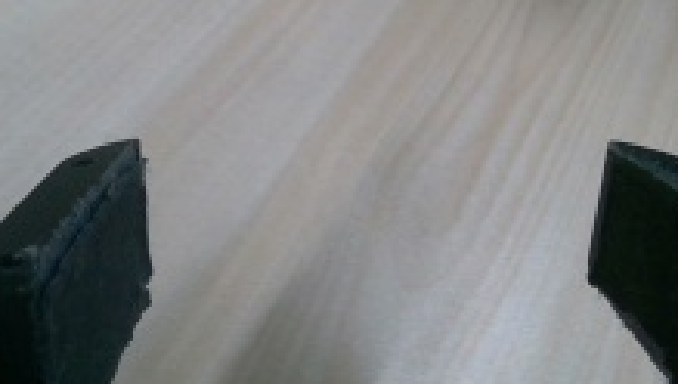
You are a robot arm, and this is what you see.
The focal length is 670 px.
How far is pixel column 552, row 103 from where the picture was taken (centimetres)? Looking through the camera, pixel column 552, row 103 is about 18.6 cm away.
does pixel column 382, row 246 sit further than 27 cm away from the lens no
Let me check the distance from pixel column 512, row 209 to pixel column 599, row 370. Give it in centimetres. Pixel column 599, row 370 lies at a distance from pixel column 512, row 209 of about 4.0 cm.
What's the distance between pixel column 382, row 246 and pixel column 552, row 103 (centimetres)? From pixel column 382, row 246 to pixel column 552, row 103 it is 7.3 cm.
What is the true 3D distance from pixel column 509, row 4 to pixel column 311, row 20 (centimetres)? The vector from pixel column 509, row 4 to pixel column 311, row 20 has a length of 6.6 cm.
